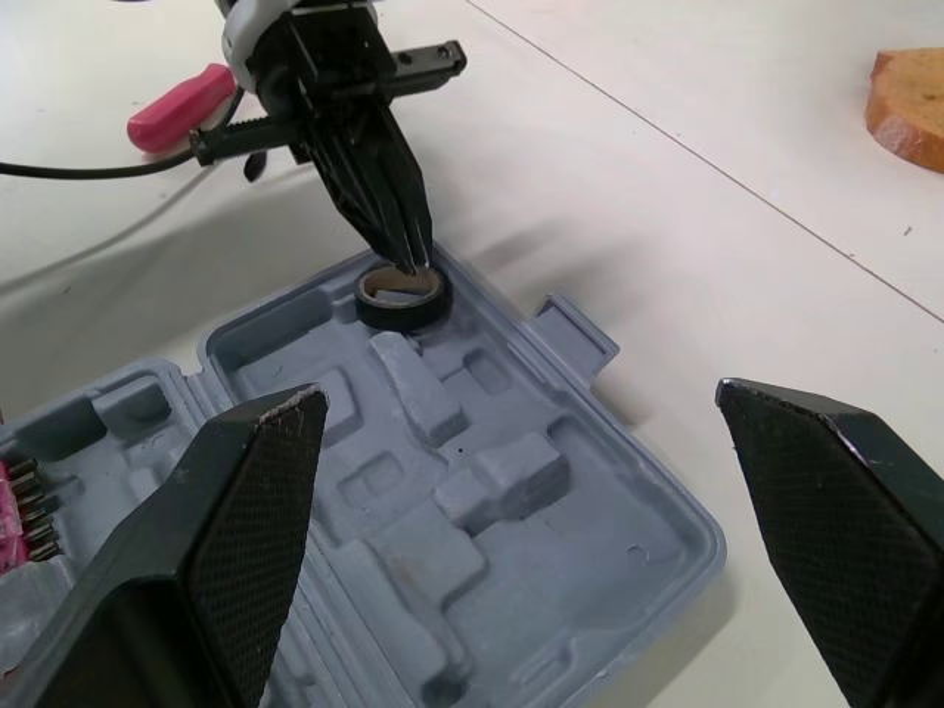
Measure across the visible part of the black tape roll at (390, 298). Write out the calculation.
Actual size ≈ 4.3 cm
Endpoints: (356, 296), (450, 303)
Apparent size = √((450 - 356)² + (303 - 296)²) = 94 px
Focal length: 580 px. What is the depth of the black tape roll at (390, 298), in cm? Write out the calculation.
Distance from the camera = focal length · actual size / apparent size = 580 · 4.3 / 94 = 26.5 cm
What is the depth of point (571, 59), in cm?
42.4
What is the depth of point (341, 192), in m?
0.239
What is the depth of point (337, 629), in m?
0.182
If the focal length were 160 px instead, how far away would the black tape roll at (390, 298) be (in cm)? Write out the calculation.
Distance from the camera = focal length · actual size / apparent size = 160 · 4.3 / 94 = 7.3 cm
